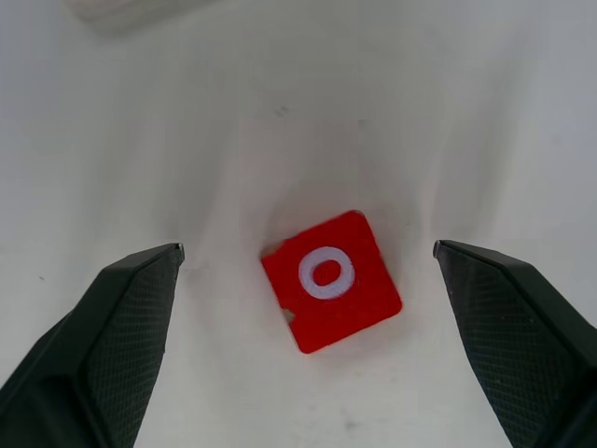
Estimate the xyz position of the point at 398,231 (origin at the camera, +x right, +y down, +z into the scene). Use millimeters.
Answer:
(33, 2, 116)

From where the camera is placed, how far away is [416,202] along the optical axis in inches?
4.61

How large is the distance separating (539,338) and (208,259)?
8.7 cm

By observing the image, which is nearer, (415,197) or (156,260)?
(156,260)

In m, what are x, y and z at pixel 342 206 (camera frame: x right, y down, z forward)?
(0.015, -0.005, 0.115)

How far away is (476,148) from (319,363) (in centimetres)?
8.5

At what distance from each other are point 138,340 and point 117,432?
0.053ft

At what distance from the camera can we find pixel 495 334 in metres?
0.075

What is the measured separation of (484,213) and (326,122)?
59 mm

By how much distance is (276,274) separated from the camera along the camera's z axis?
0.351 ft

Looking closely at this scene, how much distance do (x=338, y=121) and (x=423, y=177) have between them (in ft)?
0.107

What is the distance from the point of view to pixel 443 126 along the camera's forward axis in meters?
0.118

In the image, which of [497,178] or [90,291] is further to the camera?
[497,178]

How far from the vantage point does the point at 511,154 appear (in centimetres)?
11.8

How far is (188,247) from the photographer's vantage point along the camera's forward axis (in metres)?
0.115

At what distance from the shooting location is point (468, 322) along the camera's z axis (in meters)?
0.085

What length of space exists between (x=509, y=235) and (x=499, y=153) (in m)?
0.027

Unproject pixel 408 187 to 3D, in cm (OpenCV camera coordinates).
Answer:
(3.6, -1.2, 11.7)

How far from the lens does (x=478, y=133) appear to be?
11.8 cm

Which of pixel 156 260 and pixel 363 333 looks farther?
pixel 363 333

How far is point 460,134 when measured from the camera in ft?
0.387
